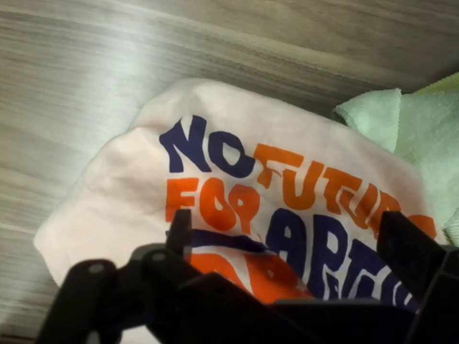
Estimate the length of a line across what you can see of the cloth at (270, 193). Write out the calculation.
Physical span ~ 21.4 cm
Opposite edges: (80, 176), (426, 208)
Span in pixels = sqrt((426 - 80)**2 + (208 - 176)**2) = 347 px
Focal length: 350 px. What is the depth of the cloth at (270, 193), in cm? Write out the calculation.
Distance = focal length * physical span / span in pixels = 350 * 21.4 / 347 = 21.6 cm
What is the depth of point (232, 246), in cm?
20.0
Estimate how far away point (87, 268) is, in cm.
10.5
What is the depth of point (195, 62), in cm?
25.0
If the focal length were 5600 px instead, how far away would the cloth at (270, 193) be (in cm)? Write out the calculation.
Distance = focal length * physical span / span in pixels = 5600 * 21.4 / 347 = 345.4 cm
